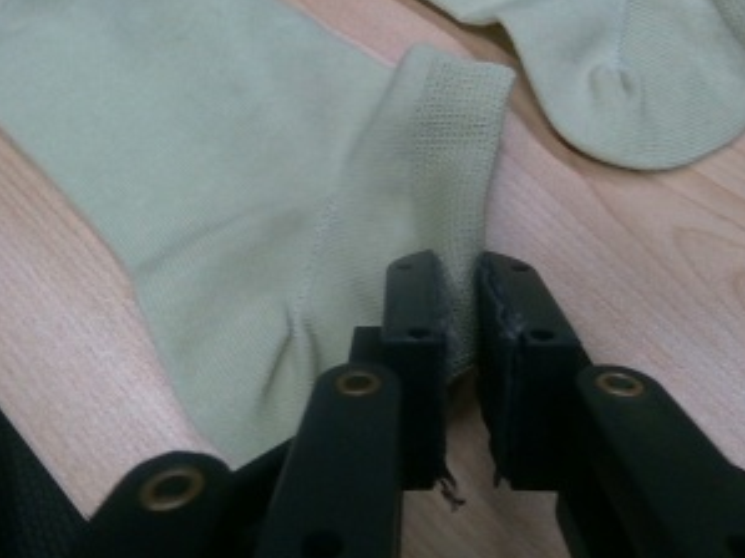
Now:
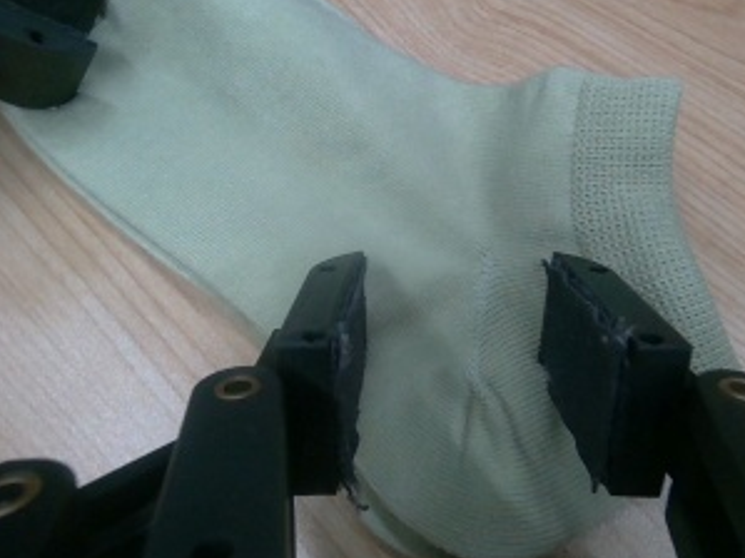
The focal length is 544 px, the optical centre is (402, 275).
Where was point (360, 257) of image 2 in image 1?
moved
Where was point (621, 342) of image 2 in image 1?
on the gripper
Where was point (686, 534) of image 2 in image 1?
on the gripper
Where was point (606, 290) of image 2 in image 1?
on the gripper
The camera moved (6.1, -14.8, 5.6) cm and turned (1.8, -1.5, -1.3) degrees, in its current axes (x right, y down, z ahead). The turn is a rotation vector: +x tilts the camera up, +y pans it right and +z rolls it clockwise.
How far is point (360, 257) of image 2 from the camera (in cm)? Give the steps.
Same point in image 1: it moved, so can't triangulate
Depth by eye ≈ 9.4 cm
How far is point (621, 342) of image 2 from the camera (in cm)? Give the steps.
Same point in image 1: it moves with the camera, so can't triangulate
Depth by eye ≈ 6.9 cm
